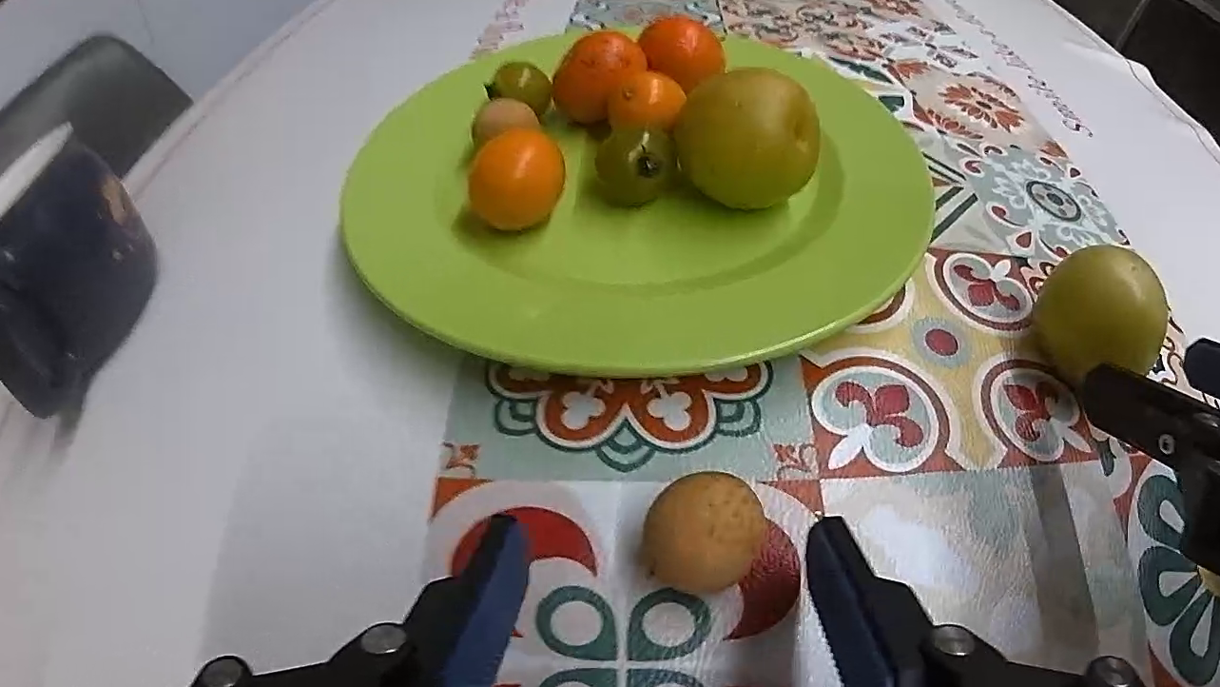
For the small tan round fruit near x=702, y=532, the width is 25 mm.
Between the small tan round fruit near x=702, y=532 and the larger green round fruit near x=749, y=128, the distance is 121 mm.
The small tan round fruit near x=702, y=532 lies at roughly 115 mm from the camera.
